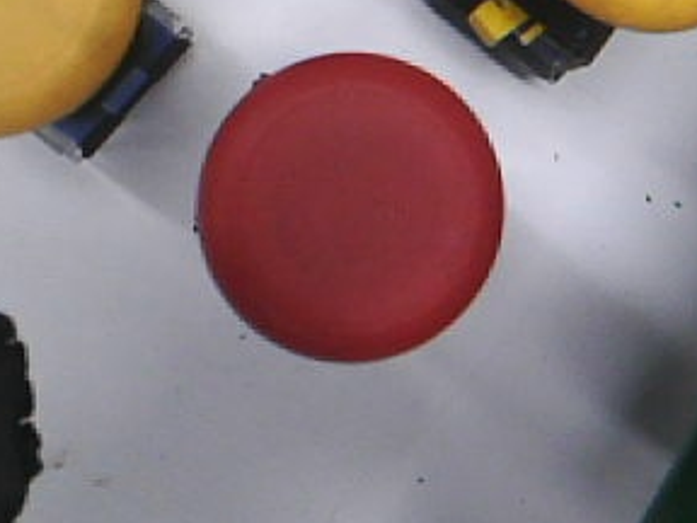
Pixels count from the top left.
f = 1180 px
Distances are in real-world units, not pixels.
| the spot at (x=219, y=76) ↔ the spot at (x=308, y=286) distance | 83 millimeters. |
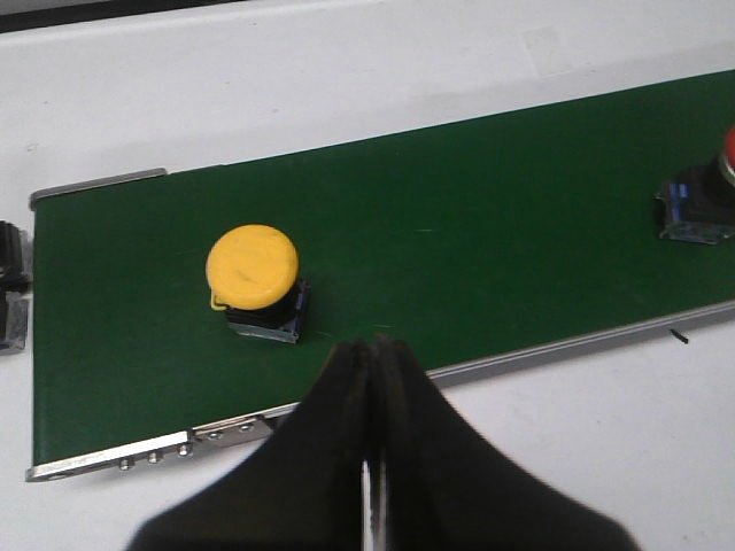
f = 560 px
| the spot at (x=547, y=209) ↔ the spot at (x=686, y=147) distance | 99 millimeters. |
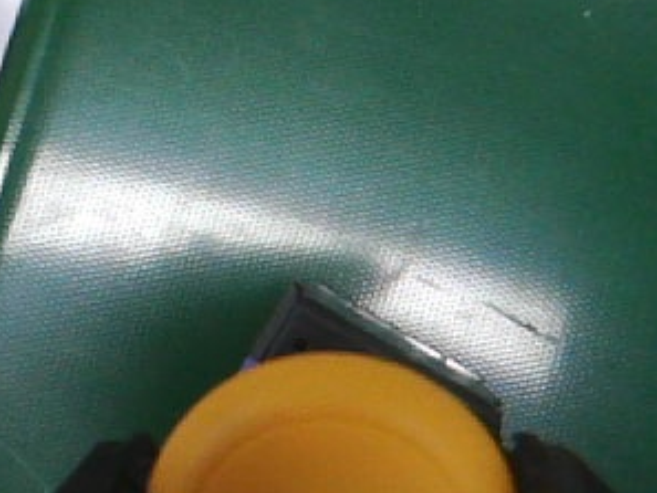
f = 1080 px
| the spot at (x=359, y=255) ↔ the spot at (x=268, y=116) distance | 28 millimeters. |
